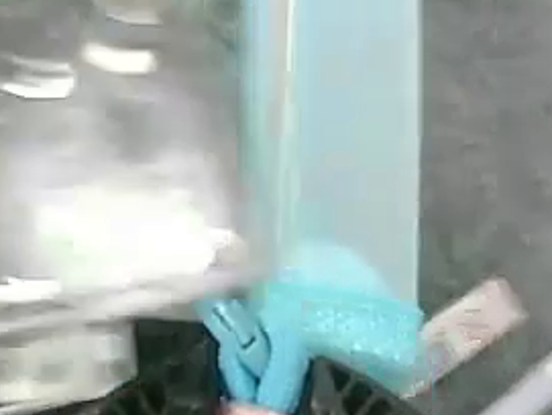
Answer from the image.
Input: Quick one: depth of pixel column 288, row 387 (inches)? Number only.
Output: 5.3
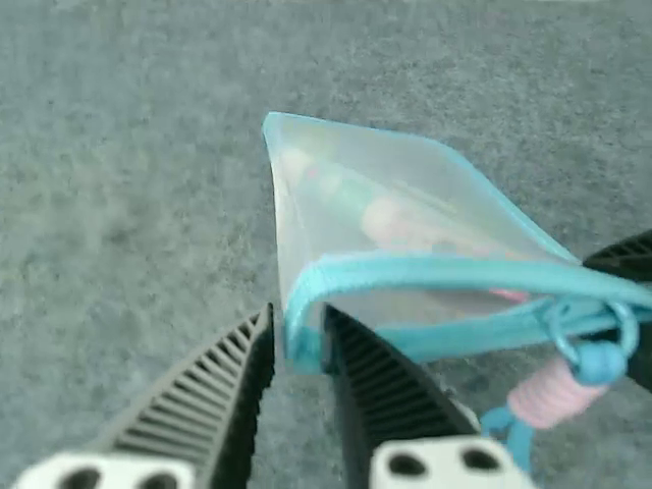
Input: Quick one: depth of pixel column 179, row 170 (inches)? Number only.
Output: 10.4
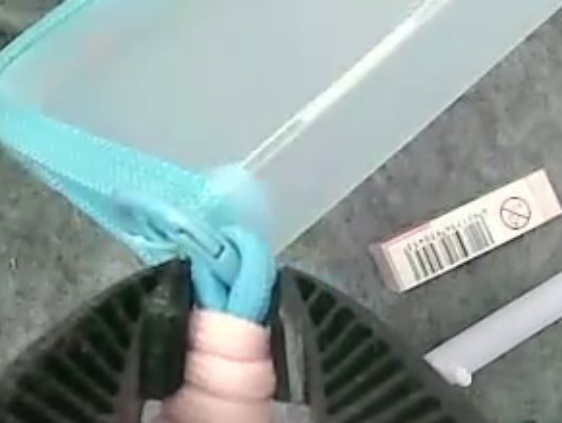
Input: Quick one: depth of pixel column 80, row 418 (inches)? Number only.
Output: 4.0
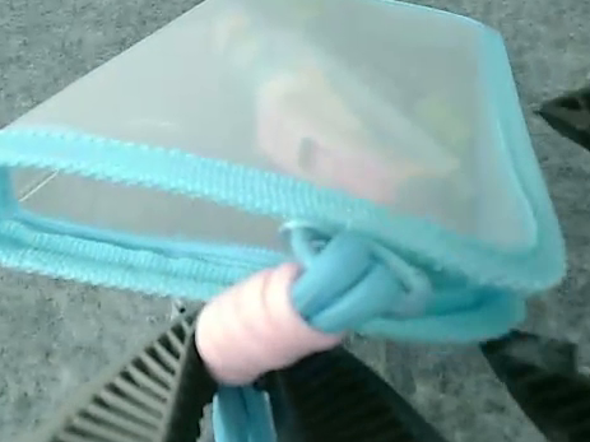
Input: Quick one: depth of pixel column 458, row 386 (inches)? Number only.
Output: 7.5
